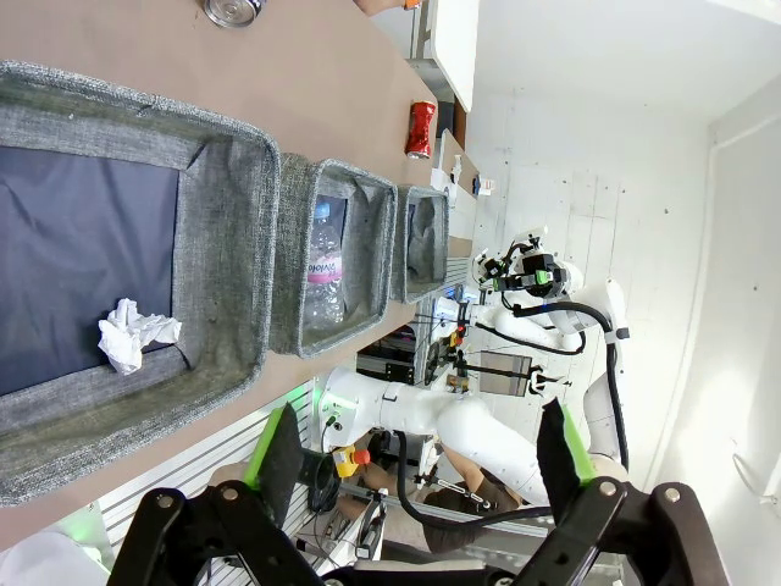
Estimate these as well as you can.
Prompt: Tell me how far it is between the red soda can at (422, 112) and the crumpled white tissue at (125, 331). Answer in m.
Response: 0.792 m

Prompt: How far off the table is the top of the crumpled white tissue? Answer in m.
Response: 0.038 m

